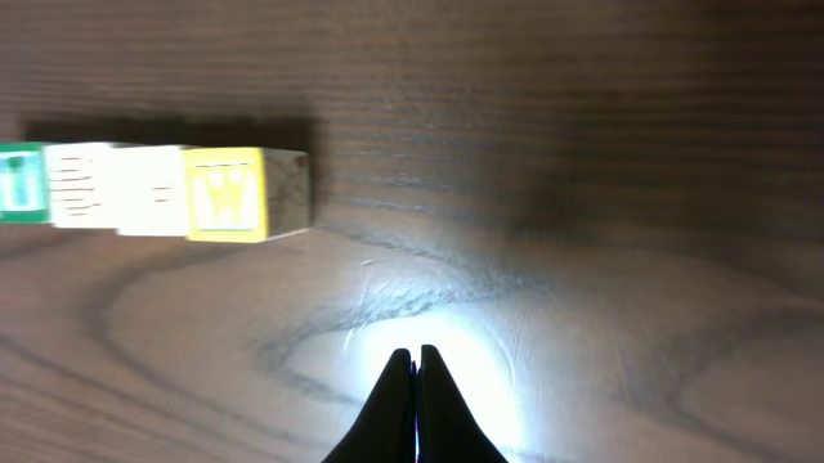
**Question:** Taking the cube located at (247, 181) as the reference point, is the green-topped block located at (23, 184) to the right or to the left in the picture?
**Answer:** Left

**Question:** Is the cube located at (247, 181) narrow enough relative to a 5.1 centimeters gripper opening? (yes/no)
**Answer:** Yes

